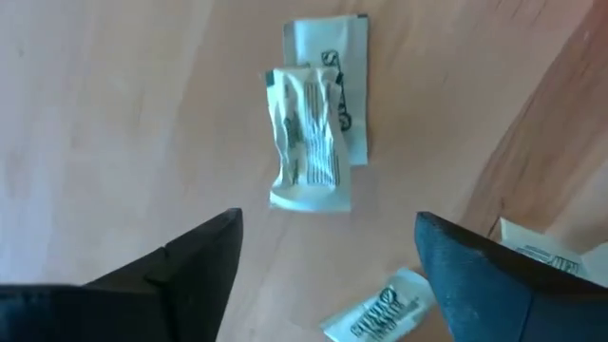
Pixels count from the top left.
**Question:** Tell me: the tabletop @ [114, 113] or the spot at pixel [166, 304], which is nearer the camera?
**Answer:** spot at pixel [166, 304]

